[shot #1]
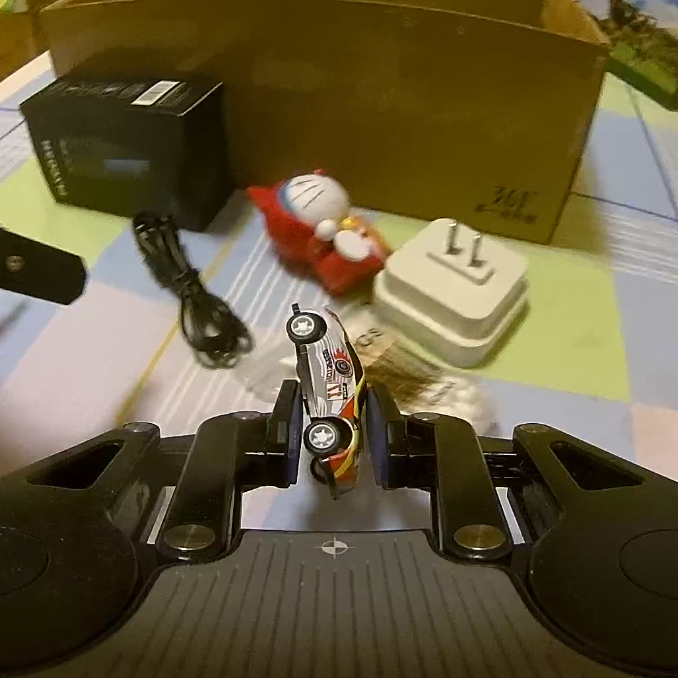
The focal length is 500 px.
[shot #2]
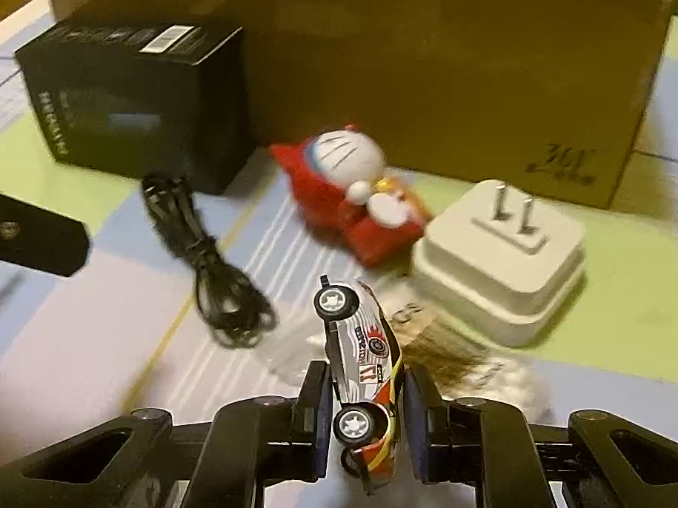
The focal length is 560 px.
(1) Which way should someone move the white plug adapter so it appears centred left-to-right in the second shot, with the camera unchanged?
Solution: Left
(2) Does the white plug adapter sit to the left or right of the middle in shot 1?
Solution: Right
